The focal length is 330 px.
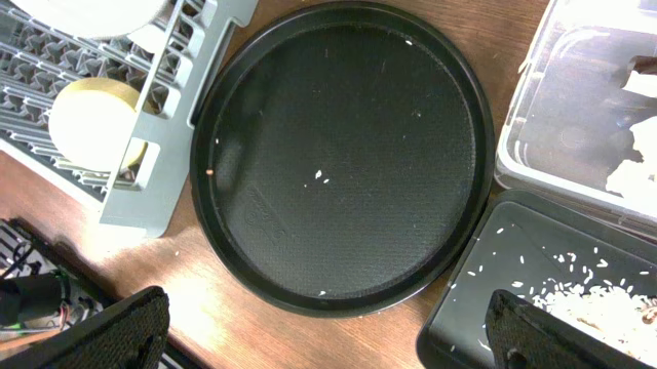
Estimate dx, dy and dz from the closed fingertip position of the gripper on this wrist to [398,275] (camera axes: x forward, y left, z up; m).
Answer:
(0.262, -0.079, -0.063)

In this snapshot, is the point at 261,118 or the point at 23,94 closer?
the point at 261,118

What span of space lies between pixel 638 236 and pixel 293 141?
35.2 centimetres

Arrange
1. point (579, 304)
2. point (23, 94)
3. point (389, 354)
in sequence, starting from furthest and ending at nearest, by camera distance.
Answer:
point (23, 94)
point (389, 354)
point (579, 304)

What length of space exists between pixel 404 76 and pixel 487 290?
0.24m

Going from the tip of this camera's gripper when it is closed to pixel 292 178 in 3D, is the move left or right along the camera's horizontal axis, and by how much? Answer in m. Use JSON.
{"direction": "left", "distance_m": 0.041}

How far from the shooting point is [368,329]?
1.198 ft

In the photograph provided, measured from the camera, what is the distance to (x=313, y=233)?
39.4 cm

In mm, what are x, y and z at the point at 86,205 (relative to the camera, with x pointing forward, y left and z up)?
(521, 377, -35)

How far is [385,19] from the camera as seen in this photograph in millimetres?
380

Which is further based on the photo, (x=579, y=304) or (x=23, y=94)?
(x=23, y=94)

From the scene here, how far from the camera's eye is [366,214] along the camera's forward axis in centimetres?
37.5

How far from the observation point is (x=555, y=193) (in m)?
0.30

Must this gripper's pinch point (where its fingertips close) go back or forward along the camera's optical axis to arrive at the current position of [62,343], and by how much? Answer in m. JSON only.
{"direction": "back", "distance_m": 0.033}

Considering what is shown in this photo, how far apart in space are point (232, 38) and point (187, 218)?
0.839ft

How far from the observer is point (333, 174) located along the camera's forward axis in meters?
0.39

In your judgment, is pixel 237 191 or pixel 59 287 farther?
pixel 59 287

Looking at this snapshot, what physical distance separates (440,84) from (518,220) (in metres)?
0.16

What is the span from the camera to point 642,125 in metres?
0.28

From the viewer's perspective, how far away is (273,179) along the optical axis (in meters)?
0.42

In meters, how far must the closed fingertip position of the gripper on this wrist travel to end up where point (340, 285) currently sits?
0.29

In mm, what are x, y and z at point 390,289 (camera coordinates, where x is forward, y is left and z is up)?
(354, -69, -113)

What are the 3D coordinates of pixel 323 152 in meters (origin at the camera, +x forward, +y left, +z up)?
(0.399, 0.002, 0.038)

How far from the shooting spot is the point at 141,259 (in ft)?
1.57

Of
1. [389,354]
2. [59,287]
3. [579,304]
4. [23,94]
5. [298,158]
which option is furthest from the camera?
[23,94]

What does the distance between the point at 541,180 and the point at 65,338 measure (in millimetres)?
272

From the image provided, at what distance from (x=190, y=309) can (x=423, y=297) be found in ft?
0.99
